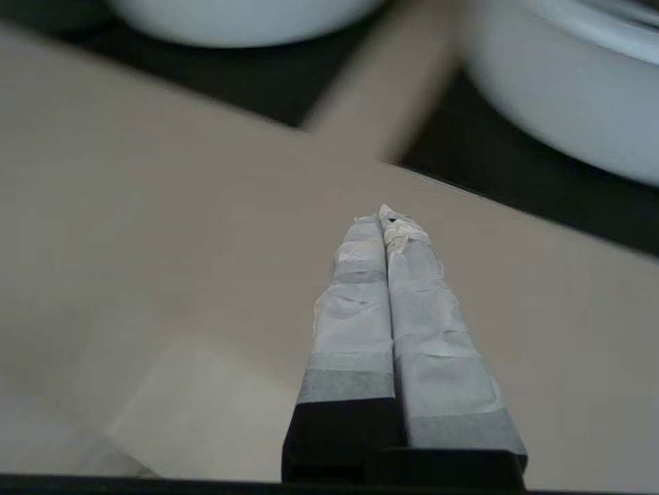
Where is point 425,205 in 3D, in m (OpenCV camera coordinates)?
(0.071, -0.031, 0.323)

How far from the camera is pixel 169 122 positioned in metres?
0.40

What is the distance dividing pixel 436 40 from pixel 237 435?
1.239ft

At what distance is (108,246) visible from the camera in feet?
1.10

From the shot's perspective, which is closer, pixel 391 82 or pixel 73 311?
pixel 73 311

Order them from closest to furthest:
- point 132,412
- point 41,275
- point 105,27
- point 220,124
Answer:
point 132,412, point 41,275, point 220,124, point 105,27

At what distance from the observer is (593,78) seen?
10.87 inches

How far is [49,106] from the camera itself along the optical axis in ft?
1.36

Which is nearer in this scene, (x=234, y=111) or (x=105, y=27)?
(x=234, y=111)

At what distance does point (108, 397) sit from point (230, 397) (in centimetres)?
7.8

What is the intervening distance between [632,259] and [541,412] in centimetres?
12.4

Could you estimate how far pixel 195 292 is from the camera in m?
0.31

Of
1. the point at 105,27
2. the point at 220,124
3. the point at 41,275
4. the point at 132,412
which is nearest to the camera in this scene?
the point at 132,412

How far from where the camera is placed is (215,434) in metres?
0.26

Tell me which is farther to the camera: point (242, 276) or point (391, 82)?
point (391, 82)

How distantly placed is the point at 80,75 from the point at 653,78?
0.47 metres

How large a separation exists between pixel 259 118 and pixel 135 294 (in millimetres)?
179

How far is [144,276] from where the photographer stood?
0.32 m

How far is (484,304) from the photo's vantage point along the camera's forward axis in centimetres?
27.9

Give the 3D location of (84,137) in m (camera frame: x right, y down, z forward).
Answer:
(-0.213, -0.096, 0.392)

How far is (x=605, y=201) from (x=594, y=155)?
34mm

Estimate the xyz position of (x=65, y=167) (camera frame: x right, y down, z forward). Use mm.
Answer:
(-220, -67, 376)

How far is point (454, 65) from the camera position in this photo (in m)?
0.39
